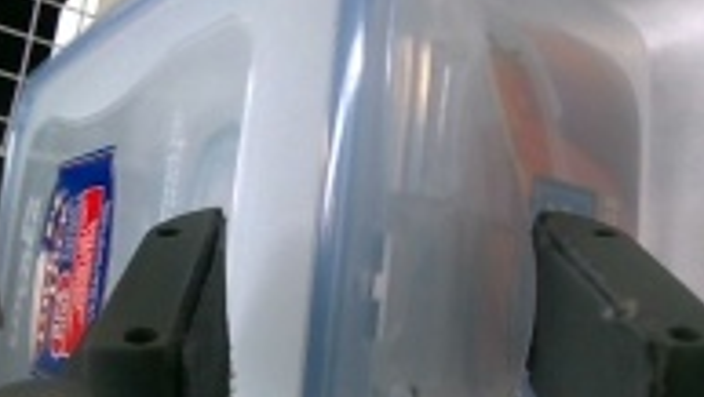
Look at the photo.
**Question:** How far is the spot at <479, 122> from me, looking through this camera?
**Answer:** Around 9.2 cm.

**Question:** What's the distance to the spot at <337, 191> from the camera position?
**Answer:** Around 8.3 cm.

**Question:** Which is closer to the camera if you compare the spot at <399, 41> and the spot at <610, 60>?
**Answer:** The spot at <399, 41>.

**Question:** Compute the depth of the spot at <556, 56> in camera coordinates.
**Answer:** Around 11.0 cm.

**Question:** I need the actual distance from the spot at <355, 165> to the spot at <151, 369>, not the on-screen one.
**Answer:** Around 3.0 cm.

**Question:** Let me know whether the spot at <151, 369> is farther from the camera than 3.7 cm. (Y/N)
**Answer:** Y.

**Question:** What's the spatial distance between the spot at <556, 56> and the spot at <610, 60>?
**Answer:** Around 2.3 cm.

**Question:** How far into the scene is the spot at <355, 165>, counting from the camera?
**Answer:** Around 8.3 cm.

